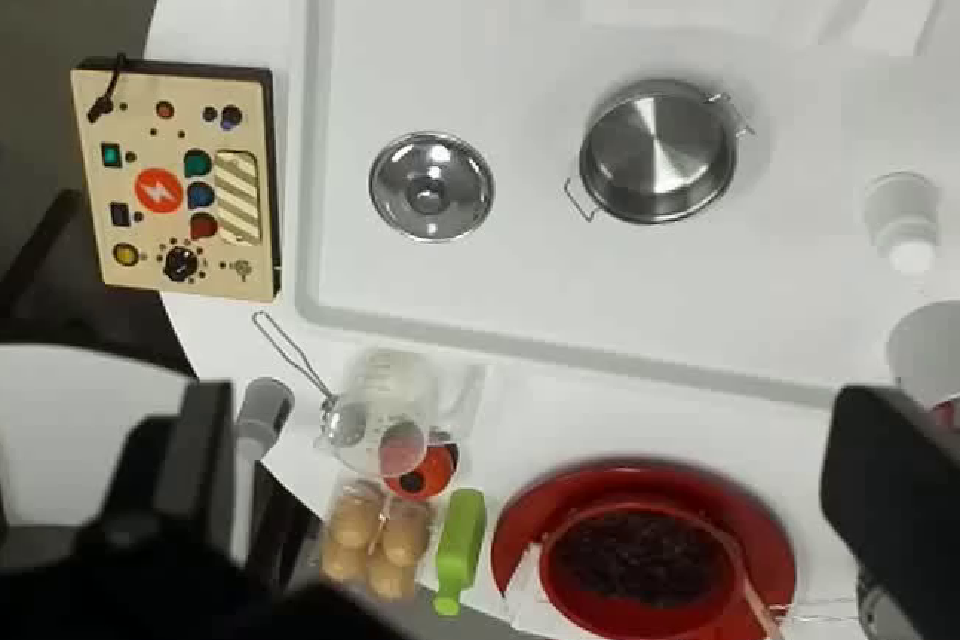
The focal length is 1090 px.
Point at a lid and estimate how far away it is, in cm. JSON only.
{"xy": [429, 184], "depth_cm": 82.4}
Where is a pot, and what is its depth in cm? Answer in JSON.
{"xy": [658, 152], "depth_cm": 74.3}
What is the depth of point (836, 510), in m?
0.159
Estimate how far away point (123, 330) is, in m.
1.995
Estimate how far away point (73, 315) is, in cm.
200.9
